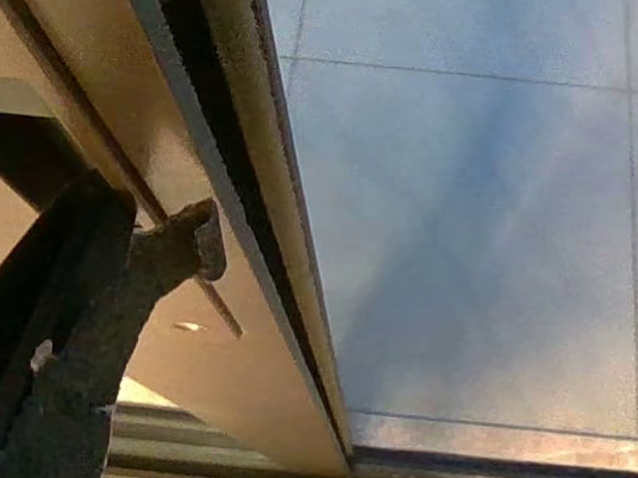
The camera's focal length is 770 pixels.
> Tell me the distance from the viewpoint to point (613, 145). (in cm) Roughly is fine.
Point (613, 145) sits about 130 centimeters away.
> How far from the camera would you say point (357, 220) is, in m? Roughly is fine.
Roughly 1.31 meters from the viewpoint.
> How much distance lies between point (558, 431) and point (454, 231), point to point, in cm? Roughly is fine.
It's about 36 centimeters.
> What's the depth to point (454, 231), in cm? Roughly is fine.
Maybe 129 centimeters.
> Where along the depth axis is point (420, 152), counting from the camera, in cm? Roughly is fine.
Its depth is about 133 centimeters.
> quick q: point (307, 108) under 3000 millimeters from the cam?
Yes
